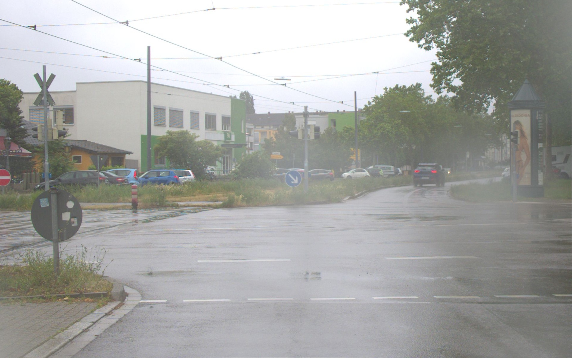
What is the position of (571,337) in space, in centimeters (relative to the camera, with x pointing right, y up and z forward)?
(251, -141, 894)

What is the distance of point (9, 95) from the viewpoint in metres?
68.3

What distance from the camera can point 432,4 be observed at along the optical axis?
2146 inches

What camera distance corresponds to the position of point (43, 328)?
922 cm

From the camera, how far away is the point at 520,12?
49276 millimetres

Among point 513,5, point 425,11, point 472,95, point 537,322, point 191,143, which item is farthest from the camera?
point 191,143

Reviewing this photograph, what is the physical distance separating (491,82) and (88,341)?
49004 millimetres

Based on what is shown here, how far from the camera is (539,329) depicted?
935cm

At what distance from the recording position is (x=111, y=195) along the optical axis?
41219 millimetres

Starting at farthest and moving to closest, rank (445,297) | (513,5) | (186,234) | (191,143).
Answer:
(191,143), (513,5), (186,234), (445,297)

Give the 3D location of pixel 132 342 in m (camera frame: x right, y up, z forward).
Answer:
(-1.28, -1.40, 8.61)

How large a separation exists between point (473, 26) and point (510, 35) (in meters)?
2.07

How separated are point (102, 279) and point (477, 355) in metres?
5.18

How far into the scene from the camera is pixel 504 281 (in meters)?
13.3

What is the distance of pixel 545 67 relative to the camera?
52996 millimetres

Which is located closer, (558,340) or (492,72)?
(558,340)

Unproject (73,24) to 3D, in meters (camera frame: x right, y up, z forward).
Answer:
(-1.93, 1.37, 9.34)

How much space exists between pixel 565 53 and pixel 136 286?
142 feet

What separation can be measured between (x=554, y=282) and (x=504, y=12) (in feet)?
124

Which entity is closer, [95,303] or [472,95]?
[95,303]

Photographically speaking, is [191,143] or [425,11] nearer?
[425,11]

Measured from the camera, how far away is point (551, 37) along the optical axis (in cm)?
4874

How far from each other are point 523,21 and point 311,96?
1708 centimetres
